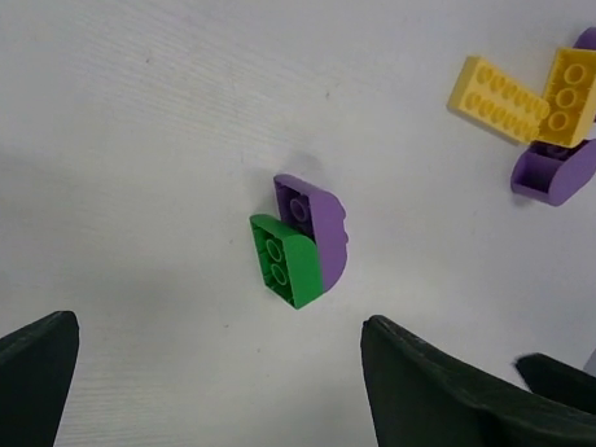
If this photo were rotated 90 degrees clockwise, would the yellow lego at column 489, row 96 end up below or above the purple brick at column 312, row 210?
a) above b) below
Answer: b)
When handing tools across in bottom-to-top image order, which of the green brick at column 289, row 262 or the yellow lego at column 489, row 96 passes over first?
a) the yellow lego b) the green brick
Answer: b)
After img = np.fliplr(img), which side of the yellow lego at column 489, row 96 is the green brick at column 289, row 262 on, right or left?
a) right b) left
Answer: a)
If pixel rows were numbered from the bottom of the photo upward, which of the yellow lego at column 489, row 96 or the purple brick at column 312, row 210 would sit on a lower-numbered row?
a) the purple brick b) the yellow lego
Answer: a)
